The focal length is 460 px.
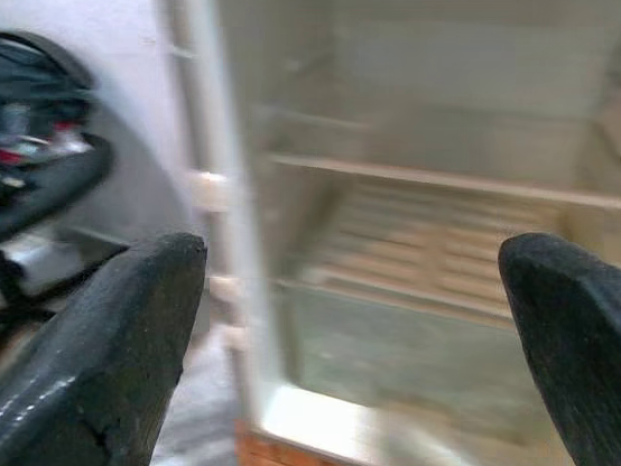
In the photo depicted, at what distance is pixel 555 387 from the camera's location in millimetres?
80

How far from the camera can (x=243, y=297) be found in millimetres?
514

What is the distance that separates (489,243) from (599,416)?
0.568 metres

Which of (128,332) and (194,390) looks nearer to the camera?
(128,332)

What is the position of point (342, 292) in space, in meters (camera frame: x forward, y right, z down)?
(0.566, 0.039, 0.074)

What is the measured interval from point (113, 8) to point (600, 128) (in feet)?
2.933

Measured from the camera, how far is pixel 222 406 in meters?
0.961

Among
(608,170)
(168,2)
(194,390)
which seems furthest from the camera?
(194,390)

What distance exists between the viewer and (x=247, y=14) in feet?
1.275

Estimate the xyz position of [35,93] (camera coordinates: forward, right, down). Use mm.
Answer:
(871, -535, -271)

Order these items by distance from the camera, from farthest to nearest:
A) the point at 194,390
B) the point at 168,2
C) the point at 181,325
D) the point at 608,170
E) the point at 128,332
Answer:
the point at 194,390
the point at 608,170
the point at 168,2
the point at 181,325
the point at 128,332

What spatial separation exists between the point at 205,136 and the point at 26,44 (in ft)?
2.641

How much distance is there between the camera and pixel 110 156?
946mm

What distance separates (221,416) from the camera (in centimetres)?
94.4

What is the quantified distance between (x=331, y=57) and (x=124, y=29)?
53.1 cm

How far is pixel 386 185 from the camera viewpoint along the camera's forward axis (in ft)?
2.412

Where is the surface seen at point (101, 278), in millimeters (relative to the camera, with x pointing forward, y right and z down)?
(72, -33, 7)

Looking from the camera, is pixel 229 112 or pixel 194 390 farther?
pixel 194 390

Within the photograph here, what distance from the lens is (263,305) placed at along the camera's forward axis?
56.3 cm

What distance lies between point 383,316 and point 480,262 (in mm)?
140

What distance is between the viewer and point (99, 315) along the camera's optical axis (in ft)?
0.209

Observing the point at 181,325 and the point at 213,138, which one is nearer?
the point at 181,325
